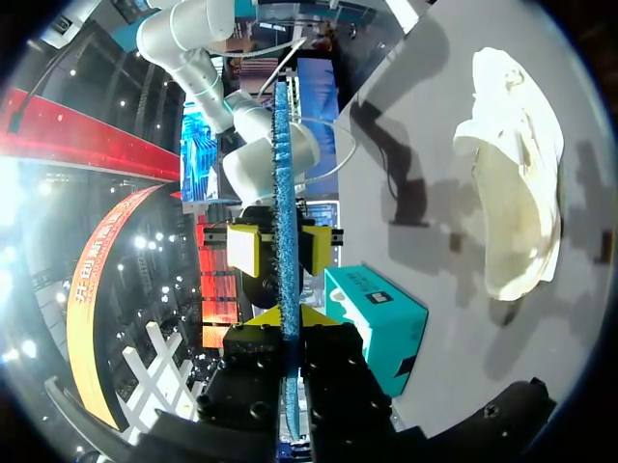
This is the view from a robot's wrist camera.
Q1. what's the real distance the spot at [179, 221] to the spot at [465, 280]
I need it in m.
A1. 6.208 m

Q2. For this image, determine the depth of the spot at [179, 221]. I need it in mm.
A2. 5123 mm

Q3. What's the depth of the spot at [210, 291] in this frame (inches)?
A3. 211.7 in

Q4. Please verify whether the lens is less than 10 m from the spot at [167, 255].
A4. Yep

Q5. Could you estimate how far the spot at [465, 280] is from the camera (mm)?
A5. 251 mm

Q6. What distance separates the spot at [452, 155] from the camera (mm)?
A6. 261 mm

